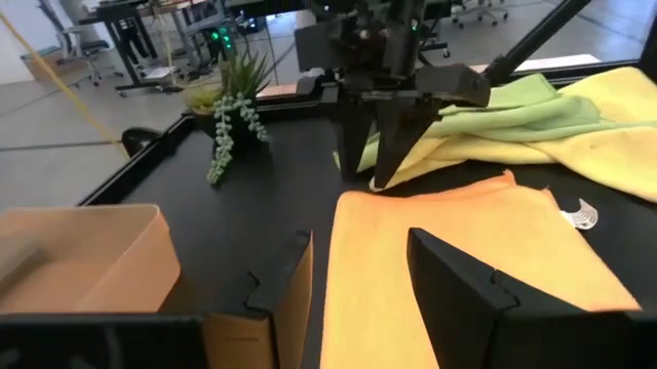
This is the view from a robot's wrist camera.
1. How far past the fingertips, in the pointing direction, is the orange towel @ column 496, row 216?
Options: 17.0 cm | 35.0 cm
17.0 cm
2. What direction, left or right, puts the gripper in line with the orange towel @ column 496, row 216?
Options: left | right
right
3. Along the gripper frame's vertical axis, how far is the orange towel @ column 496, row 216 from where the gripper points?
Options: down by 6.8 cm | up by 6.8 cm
down by 6.8 cm
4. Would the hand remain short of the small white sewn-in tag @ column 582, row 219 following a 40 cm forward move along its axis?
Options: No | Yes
No
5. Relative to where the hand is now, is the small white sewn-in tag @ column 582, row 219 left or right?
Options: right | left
right
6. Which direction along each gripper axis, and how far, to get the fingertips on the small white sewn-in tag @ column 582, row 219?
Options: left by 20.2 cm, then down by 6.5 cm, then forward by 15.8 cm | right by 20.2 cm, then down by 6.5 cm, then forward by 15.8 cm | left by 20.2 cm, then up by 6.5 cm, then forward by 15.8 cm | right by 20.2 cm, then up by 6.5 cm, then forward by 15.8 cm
right by 20.2 cm, then down by 6.5 cm, then forward by 15.8 cm
